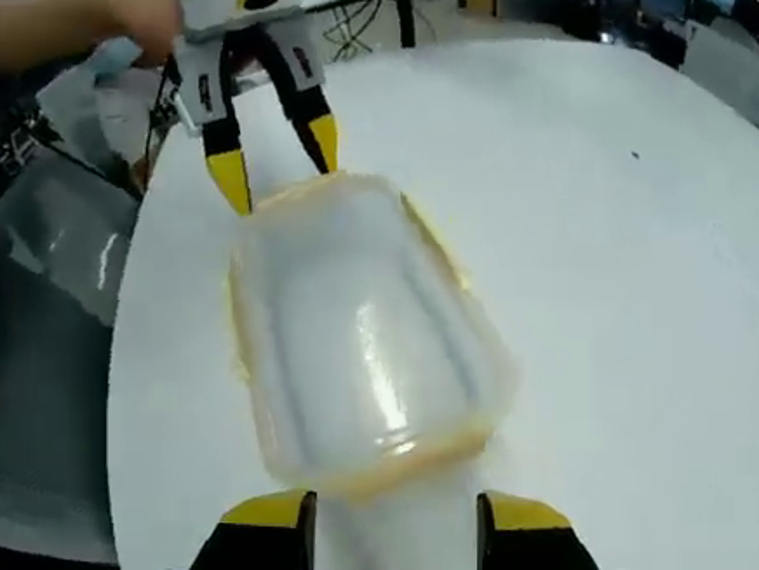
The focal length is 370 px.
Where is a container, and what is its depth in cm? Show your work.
Pixel: (364, 328)
Edge pixels: (243, 374), (470, 290)
Apparent span = √((470 - 243)² + (374 - 290)²) = 242 px
Physical span ≈ 16.7 cm
Depth = focal length · physical span / apparent span = 370 · 16.7 / 242 = 25.5 cm
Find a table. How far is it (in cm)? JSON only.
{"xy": [686, 293], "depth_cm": 22.7}
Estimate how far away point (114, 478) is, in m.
0.210
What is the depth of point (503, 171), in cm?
31.9
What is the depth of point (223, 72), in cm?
17.1
